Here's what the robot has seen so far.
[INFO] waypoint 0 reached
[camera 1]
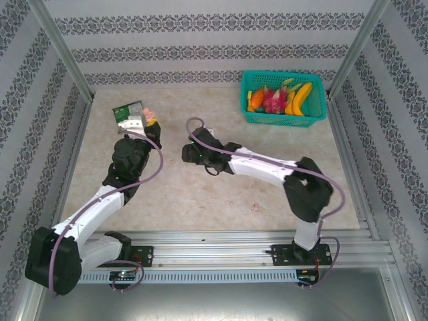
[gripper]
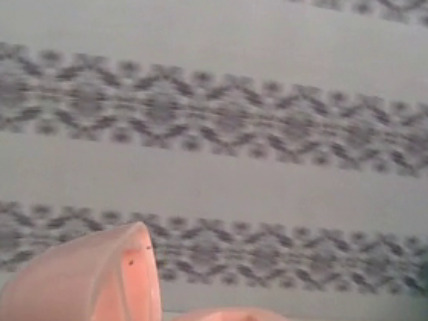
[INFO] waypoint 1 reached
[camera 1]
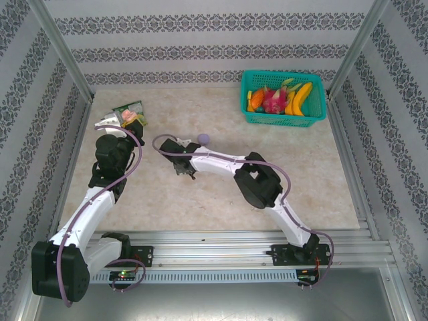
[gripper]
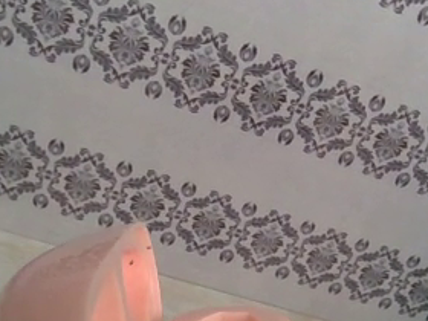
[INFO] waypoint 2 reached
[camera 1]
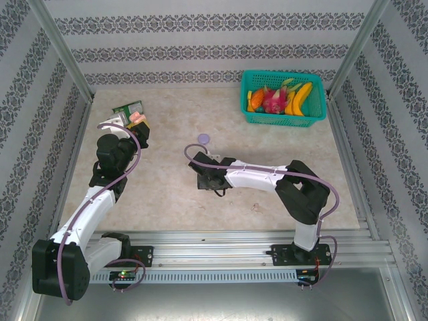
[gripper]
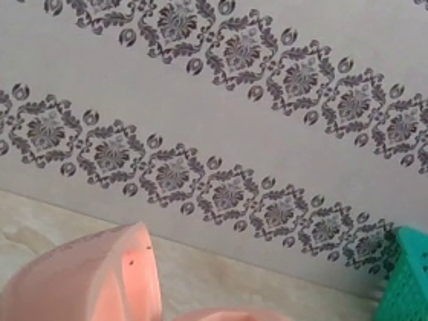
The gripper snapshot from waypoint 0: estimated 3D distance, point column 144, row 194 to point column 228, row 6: 17.3 cm.
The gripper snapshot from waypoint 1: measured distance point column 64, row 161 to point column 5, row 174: 5.4 cm.
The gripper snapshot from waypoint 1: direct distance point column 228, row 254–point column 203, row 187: 7.8 cm.
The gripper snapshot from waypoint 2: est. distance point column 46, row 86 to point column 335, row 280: 37.9 cm.
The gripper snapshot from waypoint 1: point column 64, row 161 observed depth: 52.3 cm.
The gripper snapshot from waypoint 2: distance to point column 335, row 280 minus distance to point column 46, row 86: 17.4 cm.
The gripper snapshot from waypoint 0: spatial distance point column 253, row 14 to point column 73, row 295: 44.6 cm.
